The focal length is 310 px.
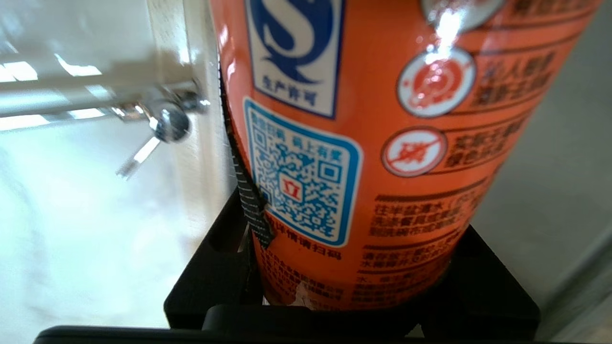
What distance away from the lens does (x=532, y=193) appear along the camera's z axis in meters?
0.315

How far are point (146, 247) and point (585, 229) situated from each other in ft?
2.197

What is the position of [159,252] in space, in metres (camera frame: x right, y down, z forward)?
(-0.303, 0.158, 0.637)

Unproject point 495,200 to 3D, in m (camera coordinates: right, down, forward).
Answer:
(0.214, 0.029, 0.351)

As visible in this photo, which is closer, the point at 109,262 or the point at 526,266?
the point at 526,266

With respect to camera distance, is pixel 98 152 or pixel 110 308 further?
pixel 110 308

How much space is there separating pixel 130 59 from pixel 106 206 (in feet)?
0.833

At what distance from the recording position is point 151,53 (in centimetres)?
43.5

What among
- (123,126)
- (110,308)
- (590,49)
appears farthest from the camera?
(110,308)

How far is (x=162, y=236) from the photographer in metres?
0.621

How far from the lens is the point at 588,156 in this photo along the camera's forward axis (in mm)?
271

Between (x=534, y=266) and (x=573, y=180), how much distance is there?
0.333 ft

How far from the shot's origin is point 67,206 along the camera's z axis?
0.489 metres

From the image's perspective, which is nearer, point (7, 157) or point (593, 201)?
point (593, 201)

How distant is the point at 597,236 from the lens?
10.89 inches

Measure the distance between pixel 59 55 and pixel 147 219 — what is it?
30.7cm

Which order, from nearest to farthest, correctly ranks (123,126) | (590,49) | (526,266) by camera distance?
(590,49) → (526,266) → (123,126)

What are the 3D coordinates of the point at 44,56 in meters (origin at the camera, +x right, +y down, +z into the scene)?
(-0.321, -0.146, 0.377)

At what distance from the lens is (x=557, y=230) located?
0.302m

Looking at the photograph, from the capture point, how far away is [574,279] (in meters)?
0.294

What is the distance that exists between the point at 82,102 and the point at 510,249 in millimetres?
528

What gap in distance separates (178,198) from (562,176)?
578 millimetres

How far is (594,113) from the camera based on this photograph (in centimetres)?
26.1
